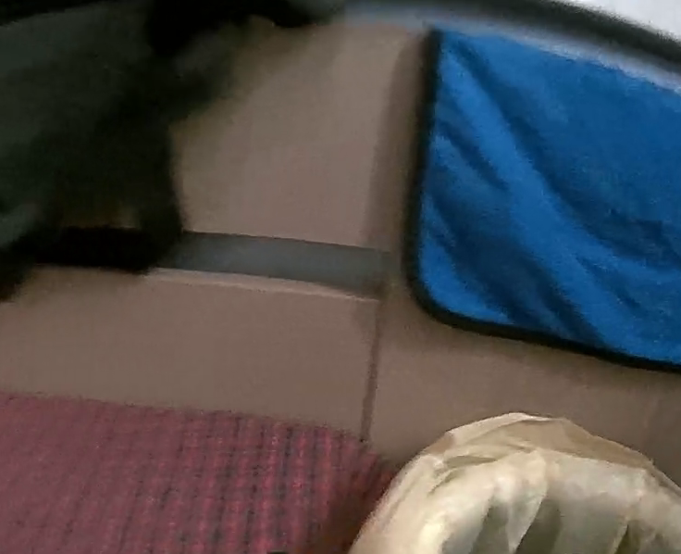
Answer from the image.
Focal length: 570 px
<question>depth of the loose liner at <421, 533>
(Unit: millimetres) Answer in a sentence.</question>
<answer>Measured from the camera, the loose liner at <421, 533> is 260 mm away.</answer>
<question>depth of the point at <203, 506>
(Unit: millimetres) Answer in a sentence.</question>
<answer>From where the picture was taken, the point at <203, 506> is about 284 mm away.</answer>
<question>Depth reading at the point at <464, 212> in millimetres? Answer in a sentence.</question>
<answer>From the viewpoint of this photo, the point at <464, 212> is 298 mm away.</answer>
<question>Guess how far the point at <154, 152> is from the lens. (Unit: millimetres) Answer in a sentence.</question>
<answer>The estimated depth of the point at <154, 152> from the camera is 278 mm.</answer>
<question>Depth-wise, the point at <402, 447> or the point at <104, 10>: which comes first? Answer in a sentence.</question>
<answer>Checking the point at <402, 447> against the point at <104, 10>, the one with less depth is the point at <104, 10>.</answer>
<question>Estimate how far from the lens the point at <482, 256> is. (Unit: millimetres) Answer in a sentence.</question>
<answer>The point at <482, 256> sits 305 mm from the camera.</answer>
<question>How far back from the lens is the point at <324, 119> in millimetres? Answer in a sentence.</question>
<answer>The camera sees the point at <324, 119> at a depth of 305 mm.</answer>
<question>What's the length of the vector from the loose liner at <421, 533> to the point at <464, 212> in millimetres? Answer in a sentence.</question>
<answer>The straight-line distance between the loose liner at <421, 533> and the point at <464, 212> is 168 mm.</answer>
